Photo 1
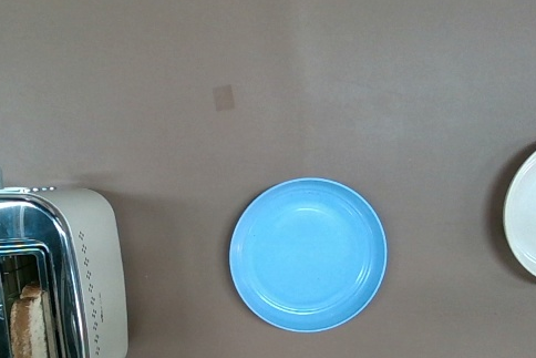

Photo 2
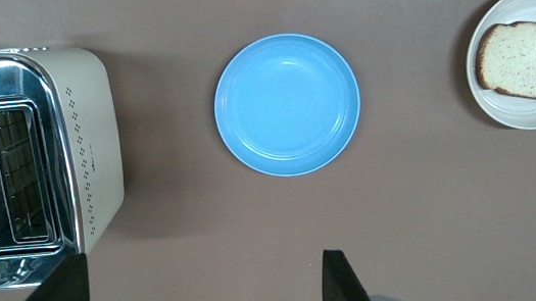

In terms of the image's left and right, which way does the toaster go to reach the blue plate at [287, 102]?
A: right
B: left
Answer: A
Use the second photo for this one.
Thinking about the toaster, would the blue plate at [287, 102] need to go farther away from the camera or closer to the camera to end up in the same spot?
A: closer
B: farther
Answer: A
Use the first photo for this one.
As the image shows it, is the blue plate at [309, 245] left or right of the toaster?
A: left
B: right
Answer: B
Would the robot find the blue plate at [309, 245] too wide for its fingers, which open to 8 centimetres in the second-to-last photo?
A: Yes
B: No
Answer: A
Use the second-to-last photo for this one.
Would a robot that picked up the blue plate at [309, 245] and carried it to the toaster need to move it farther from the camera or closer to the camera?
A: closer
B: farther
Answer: A
